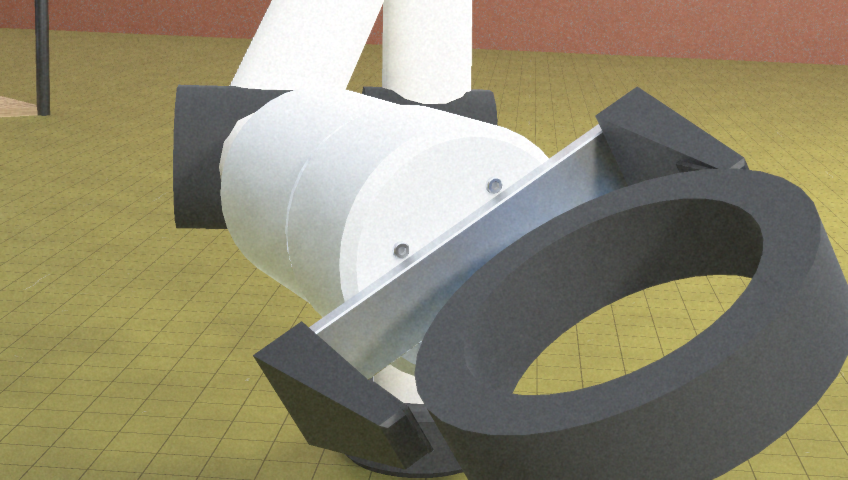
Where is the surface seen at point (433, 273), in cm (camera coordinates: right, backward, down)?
(0.3, -41.1, 1.0)

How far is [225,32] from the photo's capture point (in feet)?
11.527

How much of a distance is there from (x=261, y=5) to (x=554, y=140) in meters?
1.700

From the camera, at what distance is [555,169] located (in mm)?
421

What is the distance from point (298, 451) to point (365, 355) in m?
0.358

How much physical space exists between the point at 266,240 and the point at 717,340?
209 millimetres

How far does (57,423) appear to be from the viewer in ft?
2.563

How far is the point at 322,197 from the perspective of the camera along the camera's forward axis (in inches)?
16.79

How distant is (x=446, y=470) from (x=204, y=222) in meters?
0.210

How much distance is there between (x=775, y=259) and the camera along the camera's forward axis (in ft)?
1.044

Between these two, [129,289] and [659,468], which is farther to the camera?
[129,289]

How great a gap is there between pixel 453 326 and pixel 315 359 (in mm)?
41

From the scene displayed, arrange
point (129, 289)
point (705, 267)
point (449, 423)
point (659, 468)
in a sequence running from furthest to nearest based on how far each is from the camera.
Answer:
point (129, 289) → point (705, 267) → point (449, 423) → point (659, 468)

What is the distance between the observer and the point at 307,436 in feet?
1.316

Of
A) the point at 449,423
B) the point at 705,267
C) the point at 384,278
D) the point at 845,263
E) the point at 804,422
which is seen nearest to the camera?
the point at 449,423

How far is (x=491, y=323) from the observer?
36.7 cm

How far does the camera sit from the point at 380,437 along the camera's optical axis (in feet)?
1.156

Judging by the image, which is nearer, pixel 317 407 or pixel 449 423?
pixel 449 423

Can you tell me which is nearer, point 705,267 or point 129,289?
point 705,267

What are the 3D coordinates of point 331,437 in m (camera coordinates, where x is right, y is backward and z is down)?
(-0.025, -0.384, 0.053)

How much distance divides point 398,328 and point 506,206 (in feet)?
0.155

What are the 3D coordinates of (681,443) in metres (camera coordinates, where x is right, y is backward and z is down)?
(0.053, -0.299, 0.042)

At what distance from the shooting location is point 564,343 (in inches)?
38.35
